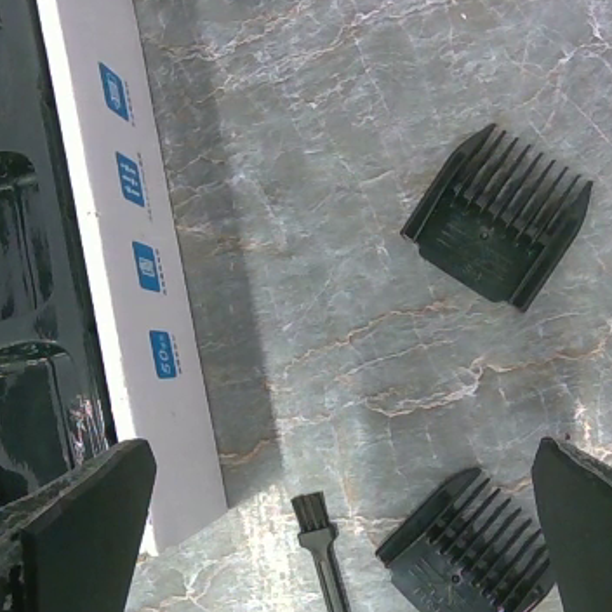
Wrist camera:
Query: Before I pick it up, is the black comb guard seen at (499, 216) wider than 9.5 centimeters? (Y/N)
Result: N
Query: Estimate how far from the lens the black comb guard seen at (499, 216) is. I need it in cm. Just the number.
Result: 22.2
